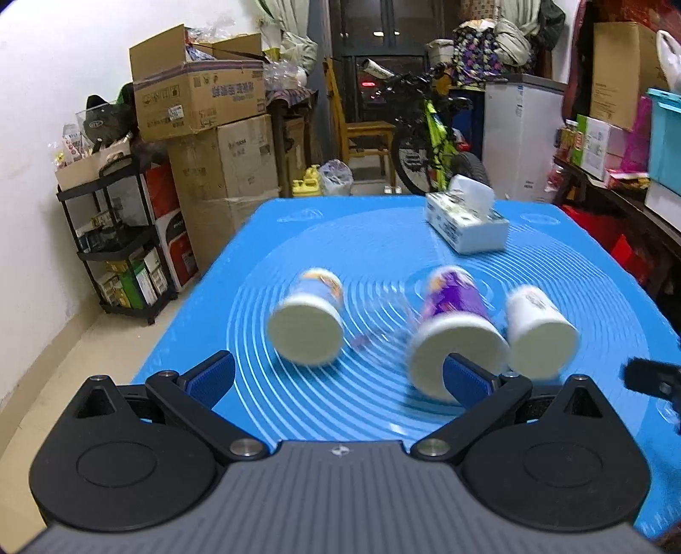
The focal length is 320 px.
Query: How much distance separates the camera from pixel (x=401, y=78)?
Result: 1.23 metres
Query: Going by depth from the camera, is pixel (x=390, y=298) the nearer one relative to pixel (x=332, y=205)?
Result: yes
Query: What is the distance between the camera and pixel (x=508, y=122)?
Result: 1.35 metres
Query: I'm wondering how far pixel (x=508, y=122) is from pixel (x=332, y=205).
Result: 1.33 metres
Query: In this image, is pixel (x=276, y=182) over 0.6 metres away from the camera?
Result: yes
Query: Distance of pixel (x=423, y=30) from camera < 4 metres?
Result: yes
Query: Distance, pixel (x=401, y=78) to pixel (x=423, y=30)?
Result: 1.92 metres
Query: How far is pixel (x=526, y=63) from where the picture was taken?
Result: 1.43 metres
